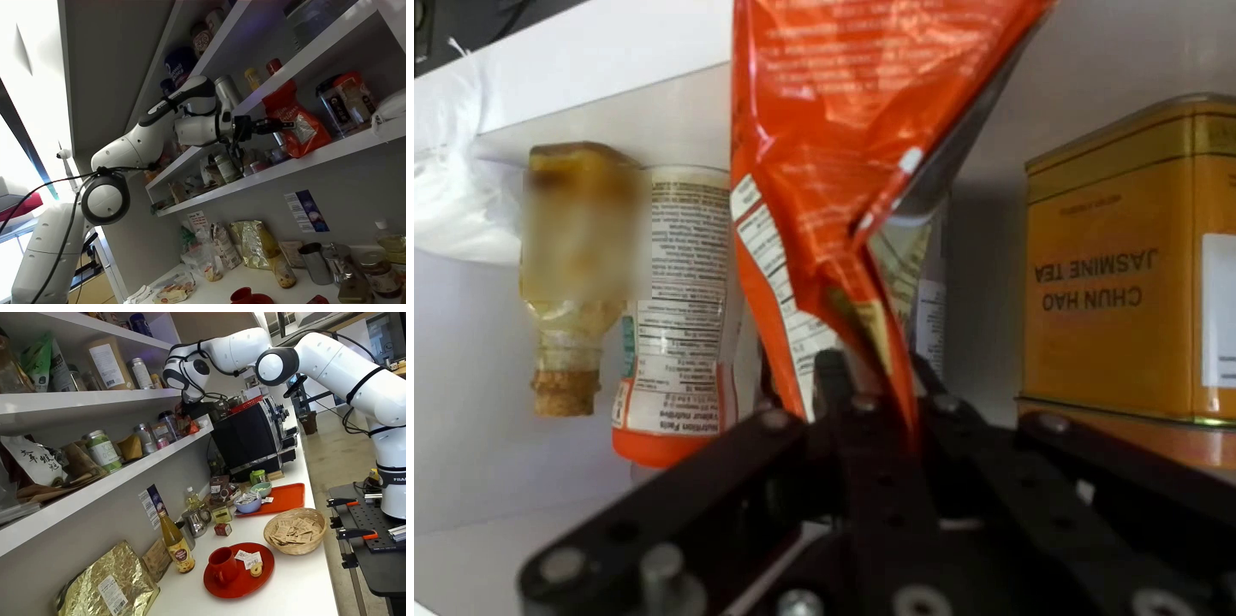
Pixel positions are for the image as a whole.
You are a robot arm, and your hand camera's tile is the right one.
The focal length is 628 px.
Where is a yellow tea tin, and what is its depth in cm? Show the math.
Location: (1107, 325)
Endpoints: (1157, 419), (1165, 100)
Apparent size = √((1165 − 1157)² + (419 − 100)²) = 319 px
Real size ≈ 9.8 cm
Distance = focal length × real size ÷ apparent size = 628 × 9.8 ÷ 319 = 19.3 cm
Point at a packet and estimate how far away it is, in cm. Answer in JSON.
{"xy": [834, 154], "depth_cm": 13.0}
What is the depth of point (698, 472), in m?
0.105
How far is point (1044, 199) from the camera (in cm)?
24.5
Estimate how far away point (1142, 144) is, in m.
0.201
